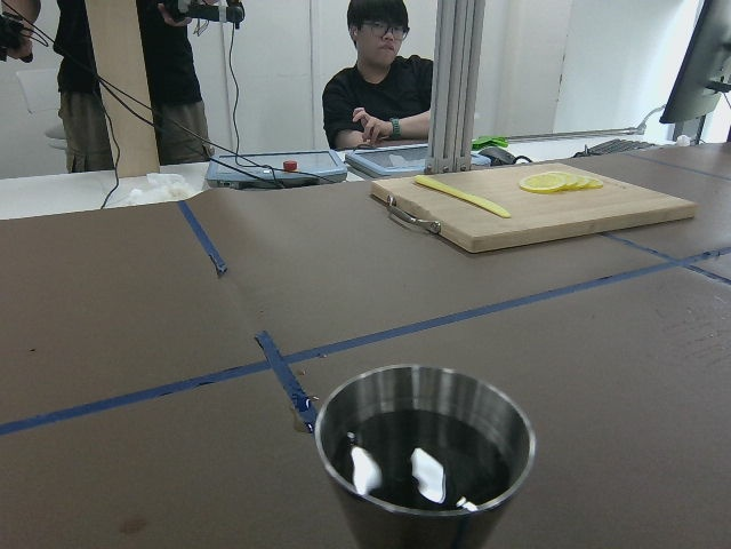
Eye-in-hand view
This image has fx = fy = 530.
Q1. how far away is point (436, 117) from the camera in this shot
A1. approx. 76.2 centimeters

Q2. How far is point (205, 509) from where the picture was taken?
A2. approx. 24.1 centimeters

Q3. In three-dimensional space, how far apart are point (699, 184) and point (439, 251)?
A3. approx. 52.0 centimeters

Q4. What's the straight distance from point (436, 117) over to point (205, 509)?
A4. approx. 64.4 centimeters

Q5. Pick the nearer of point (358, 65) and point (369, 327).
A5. point (369, 327)

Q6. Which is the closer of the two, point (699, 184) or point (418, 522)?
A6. point (418, 522)

